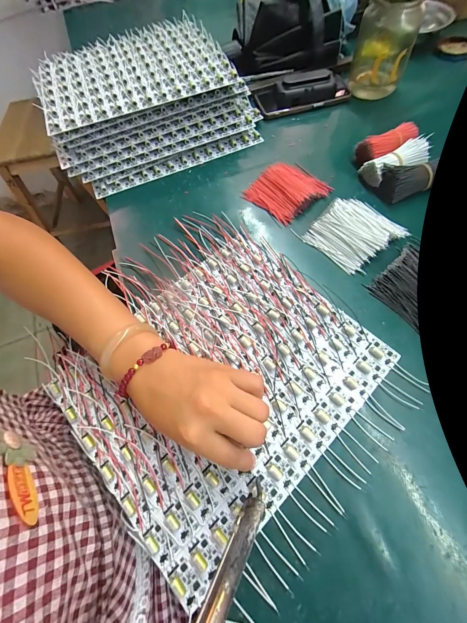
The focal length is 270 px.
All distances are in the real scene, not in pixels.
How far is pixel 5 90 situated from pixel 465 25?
4.663ft

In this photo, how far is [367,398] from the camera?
10.53 inches

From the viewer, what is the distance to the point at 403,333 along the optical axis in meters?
0.295

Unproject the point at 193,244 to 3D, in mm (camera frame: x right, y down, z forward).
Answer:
(-53, -90, 363)

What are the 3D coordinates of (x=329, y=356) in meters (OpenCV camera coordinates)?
(0.102, 0.048, 0.288)

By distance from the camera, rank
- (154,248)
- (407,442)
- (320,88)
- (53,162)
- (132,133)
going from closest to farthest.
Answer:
(407,442)
(154,248)
(132,133)
(320,88)
(53,162)

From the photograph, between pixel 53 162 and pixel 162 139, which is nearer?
pixel 162 139

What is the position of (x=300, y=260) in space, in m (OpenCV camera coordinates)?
(0.087, -0.066, 0.352)

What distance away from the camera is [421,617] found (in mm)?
200

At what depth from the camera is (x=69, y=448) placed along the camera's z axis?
0.294 metres

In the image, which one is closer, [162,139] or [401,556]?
[401,556]

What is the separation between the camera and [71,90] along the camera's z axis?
0.421 m

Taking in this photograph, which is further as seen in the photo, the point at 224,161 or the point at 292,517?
the point at 224,161

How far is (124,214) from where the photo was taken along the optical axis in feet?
1.345

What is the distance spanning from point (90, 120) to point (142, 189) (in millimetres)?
108

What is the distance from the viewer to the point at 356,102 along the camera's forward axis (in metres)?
0.482

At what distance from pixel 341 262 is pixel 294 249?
0.062m

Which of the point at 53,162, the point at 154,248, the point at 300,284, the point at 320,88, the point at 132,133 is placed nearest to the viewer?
the point at 300,284

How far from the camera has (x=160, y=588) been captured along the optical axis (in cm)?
27.7

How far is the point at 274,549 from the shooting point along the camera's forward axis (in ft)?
0.727

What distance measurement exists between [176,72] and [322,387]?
0.513 metres

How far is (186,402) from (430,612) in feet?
0.783

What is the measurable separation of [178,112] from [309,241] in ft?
0.963
